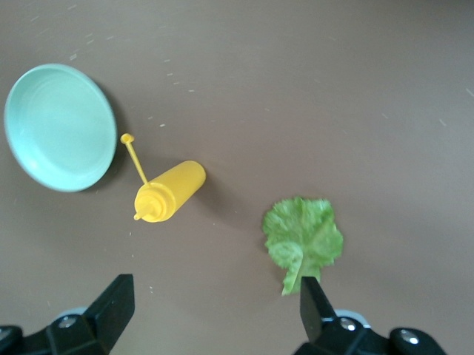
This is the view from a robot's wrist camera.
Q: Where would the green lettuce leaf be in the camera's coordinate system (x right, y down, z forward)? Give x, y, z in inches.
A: [4.0, 3.7, 17.2]
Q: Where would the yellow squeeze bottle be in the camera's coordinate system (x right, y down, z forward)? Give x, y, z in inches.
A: [-3.3, 0.8, 12.2]
